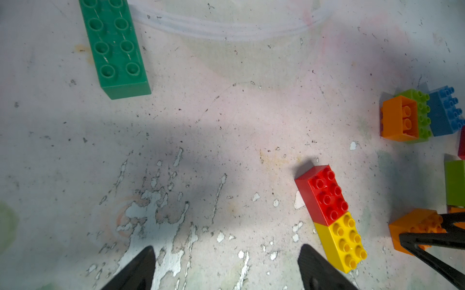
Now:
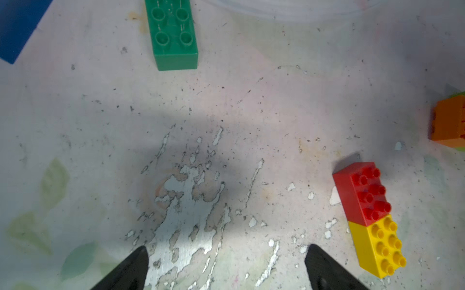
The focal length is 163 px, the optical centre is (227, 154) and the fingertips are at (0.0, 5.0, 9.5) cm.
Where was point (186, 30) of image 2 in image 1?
[132, 60]
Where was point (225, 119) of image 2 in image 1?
[184, 140]
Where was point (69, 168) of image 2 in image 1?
[19, 209]
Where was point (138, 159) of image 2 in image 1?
[95, 190]
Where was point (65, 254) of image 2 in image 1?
out of view
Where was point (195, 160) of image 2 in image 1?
[156, 183]
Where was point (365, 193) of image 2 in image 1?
[322, 196]
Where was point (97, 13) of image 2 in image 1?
[41, 49]
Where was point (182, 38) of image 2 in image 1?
[128, 69]
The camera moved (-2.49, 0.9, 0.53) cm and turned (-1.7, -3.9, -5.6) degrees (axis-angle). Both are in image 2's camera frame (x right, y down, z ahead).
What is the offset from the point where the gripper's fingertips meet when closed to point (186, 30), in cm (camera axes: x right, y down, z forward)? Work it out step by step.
Same point in image 1: (132, 60)
Lens distortion: small
With the camera's turn undone = (132, 60) rotated by (1.7, 3.9, 5.6) degrees = (154, 49)
Shift in x = 154 - 186 = -32 px
Pixels from centre = 154 - 227 = -73 px
Depth = (focal length × move right - pixels from centre × move ahead) / shift = (163 × (-2.49) - (-73) × 0.53) / (-32) = (-405.87 - (-38.69)) / (-32) = -367.18 / (-32) = 11.5 cm
Right of the camera ≈ -2.9 cm
Down from the camera ≈ -8.2 cm
From the fingertips = (right, down, depth) - fingertips = (-2.9, -8.2, 11.5) - (0.0, 5.0, 9.5) = (-2.9, -13.2, 2.0) cm
Between the fingers? no
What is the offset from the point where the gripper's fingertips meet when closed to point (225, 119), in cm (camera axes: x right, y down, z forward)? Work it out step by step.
Same point in image 1: (184, 140)
Lens distortion: small
With the camera's turn undone = (184, 140) rotated by (1.7, 3.9, 5.6) degrees = (197, 132)
Shift in x = 197 - 225 = -28 px
Pixels from centre = 197 - 227 = -30 px
Depth = (focal length × move right - pixels from centre × move ahead) / shift = (163 × (-2.49) - (-30) × 0.53) / (-28) = (-405.87 - (-15.9)) / (-28) = -389.97 / (-28) = 13.9 cm
Right of the camera ≈ -0.2 cm
Down from the camera ≈ -2.8 cm
From the fingertips = (right, down, depth) - fingertips = (-0.2, -2.8, 13.9) - (0.0, 5.0, 9.5) = (-0.2, -7.8, 4.4) cm
Between the fingers? no
